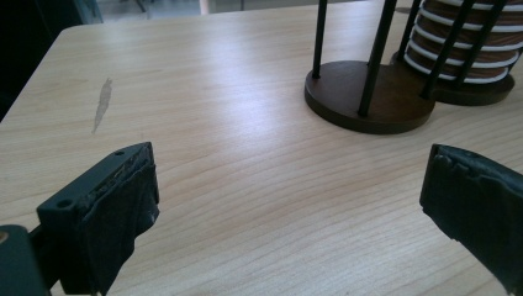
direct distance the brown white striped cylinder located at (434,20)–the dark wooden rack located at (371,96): 3.7 in
